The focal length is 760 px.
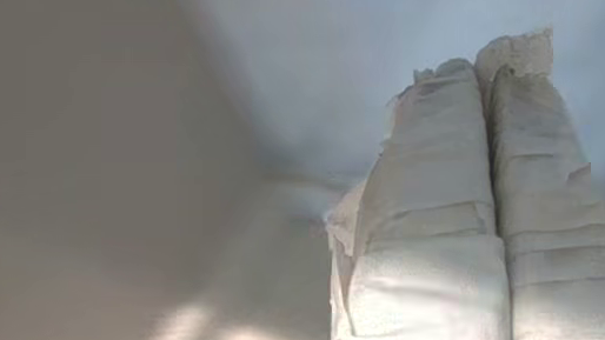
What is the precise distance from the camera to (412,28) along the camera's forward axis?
42.4 centimetres

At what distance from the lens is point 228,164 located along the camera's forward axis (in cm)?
56.4

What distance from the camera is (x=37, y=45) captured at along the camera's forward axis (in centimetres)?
41.9

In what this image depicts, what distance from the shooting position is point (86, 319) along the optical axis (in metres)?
0.487

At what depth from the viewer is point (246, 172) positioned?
1.906 feet

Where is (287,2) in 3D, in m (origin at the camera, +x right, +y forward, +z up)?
(-0.008, 0.463, 0.102)

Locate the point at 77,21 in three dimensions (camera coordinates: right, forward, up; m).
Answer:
(-0.122, 0.435, 0.082)

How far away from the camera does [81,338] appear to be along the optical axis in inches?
19.17

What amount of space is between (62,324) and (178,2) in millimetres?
206

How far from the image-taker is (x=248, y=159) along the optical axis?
58.0 centimetres

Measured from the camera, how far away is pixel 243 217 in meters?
0.588

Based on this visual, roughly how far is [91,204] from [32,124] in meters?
0.066

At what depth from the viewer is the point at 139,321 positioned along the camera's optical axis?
525 mm

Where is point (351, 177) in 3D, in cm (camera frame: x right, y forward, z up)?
(3.9, 59.2, -0.5)

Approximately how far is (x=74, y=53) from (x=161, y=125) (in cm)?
8.2

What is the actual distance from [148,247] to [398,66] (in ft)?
0.663
